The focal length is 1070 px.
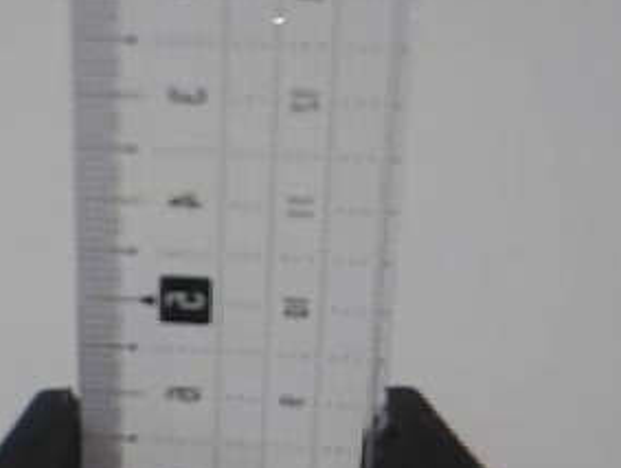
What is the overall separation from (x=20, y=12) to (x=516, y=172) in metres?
0.317

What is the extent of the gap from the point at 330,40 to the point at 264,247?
2.0cm

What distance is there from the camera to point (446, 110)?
0.576 meters

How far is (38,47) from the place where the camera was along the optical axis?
614mm

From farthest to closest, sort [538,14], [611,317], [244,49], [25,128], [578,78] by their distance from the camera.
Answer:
1. [538,14]
2. [578,78]
3. [25,128]
4. [611,317]
5. [244,49]

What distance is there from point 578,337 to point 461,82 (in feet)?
0.634

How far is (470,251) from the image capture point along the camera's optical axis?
490 millimetres

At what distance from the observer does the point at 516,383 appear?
43.0 cm

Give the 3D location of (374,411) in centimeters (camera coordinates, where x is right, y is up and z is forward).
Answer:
(0.6, -1.8, 11.0)

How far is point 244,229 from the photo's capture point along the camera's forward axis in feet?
0.333

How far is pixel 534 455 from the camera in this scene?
0.405m

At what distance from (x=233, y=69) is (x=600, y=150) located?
47.9 centimetres

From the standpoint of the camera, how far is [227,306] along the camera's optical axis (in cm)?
10.3

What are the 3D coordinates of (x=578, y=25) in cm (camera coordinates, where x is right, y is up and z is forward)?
(15.8, 12.4, 64.8)

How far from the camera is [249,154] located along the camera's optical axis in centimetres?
10.0

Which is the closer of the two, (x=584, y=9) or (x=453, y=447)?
(x=453, y=447)

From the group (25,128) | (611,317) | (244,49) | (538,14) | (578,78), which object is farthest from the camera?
(538,14)

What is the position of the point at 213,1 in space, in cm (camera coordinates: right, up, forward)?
(-0.9, 2.1, 9.6)

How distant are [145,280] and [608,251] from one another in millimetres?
417

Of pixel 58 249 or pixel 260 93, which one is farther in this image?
pixel 58 249

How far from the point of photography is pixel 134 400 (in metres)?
0.107

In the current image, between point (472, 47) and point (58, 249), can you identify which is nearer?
point (58, 249)
